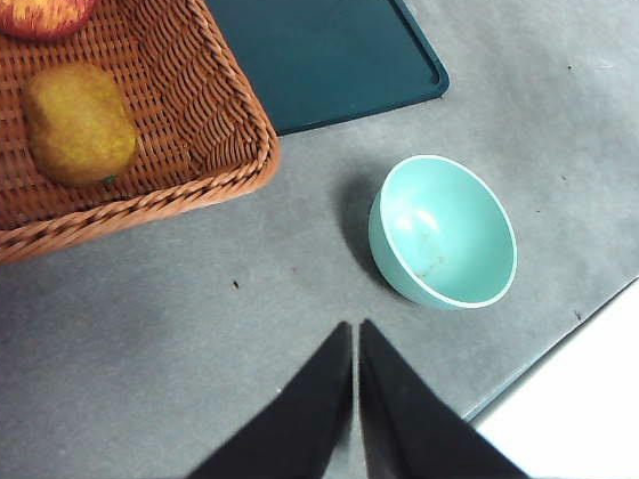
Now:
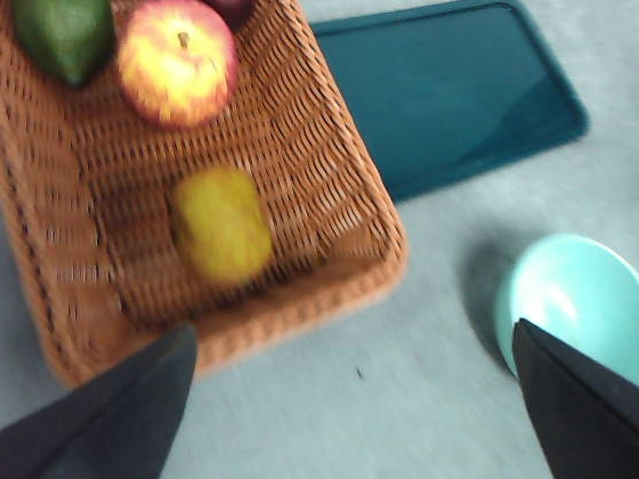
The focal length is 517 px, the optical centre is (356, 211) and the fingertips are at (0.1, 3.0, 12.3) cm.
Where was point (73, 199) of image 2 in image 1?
out of view
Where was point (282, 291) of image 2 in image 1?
[149, 192]
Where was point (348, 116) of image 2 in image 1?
[218, 33]
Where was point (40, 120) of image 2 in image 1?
out of view
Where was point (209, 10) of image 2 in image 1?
out of view
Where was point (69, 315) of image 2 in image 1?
out of view
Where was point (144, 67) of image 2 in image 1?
out of view
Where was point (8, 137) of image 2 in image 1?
out of view
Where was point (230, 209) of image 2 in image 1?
[90, 100]
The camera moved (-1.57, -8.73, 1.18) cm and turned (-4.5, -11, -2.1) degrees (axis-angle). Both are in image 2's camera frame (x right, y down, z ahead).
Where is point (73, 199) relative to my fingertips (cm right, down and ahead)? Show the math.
Same point in image 1: out of view, so can't triangulate
Depth ≈ 30.3 cm
Right of the camera = (x - centre x) * depth / focal length = (73 - 356) * 30.3 / 517 = -16.6 cm
Down from the camera = (y - centre y) * depth / focal length = (199 - 211) * 30.3 / 517 = -0.7 cm
Offset = (right, down, depth) - fingertips = (-16.6, -0.7, 30.3) - (0.1, 3.0, 12.3) = (-16.7, -3.7, 18.0) cm
Would the fingertips close on that exact spot? no
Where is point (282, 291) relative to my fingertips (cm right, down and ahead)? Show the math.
Same point in image 1: (149, 192)
Lens distortion: small
Corrected for the turn = (149, 192) rotated by (4.5, 11, 2.1) degrees = (258, 148)
Parallax in y = 148 - 291 = -143 px
Pixels from centre = 148 - 211 = -63 px
Depth = (focal length * move down - pixels from centre * move ahead) / parallax = (517 * (-8.73) - (-63) * 1.18) / (-143) = (-4513.41 - (-74.34)) / (-143) = -4439.07 / (-143) = 31.0 cm
Right of the camera = (x - centre x) * depth / focal length = (282 - 356) * 31.0 / 517 = -4.4 cm
Down from the camera = (y - centre y) * depth / focal length = (291 - 211) * 31.0 / 517 = 4.8 cm
Offset = (right, down, depth) - fingertips = (-4.4, 4.8, 31.0) - (0.1, 3.0, 12.3) = (-4.5, 1.8, 18.7) cm
Would the fingertips close on that exact spot? no
